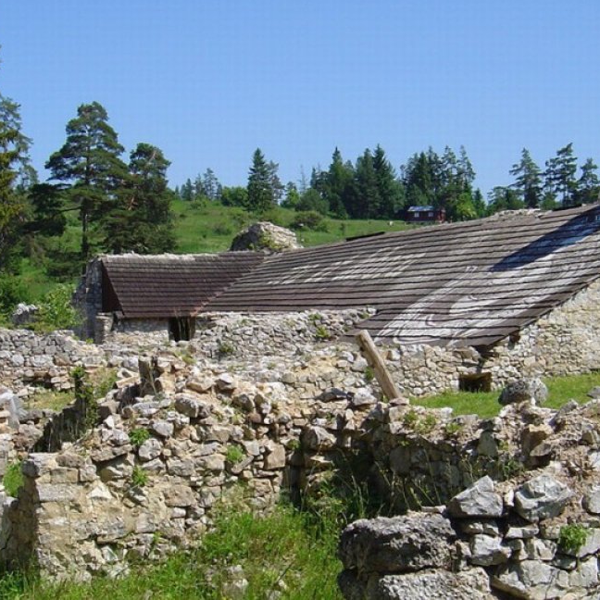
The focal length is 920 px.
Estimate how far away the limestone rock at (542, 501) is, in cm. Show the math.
Edge pixels: (513, 495), (572, 495)
Actual size ≈ 35.0 cm
Apparent size = 572 - 513 = 59 px
Depth = focal length · actual size / apparent size = 920 · 35.0 / 59 = 545.8 cm
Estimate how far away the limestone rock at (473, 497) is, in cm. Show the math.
Edge pixels: (446, 504), (504, 504)
Actual size ≈ 34.0 cm
Apparent size = 504 - 446 = 58 px
Depth = focal length · actual size / apparent size = 920 · 34.0 / 58 = 539.3 cm
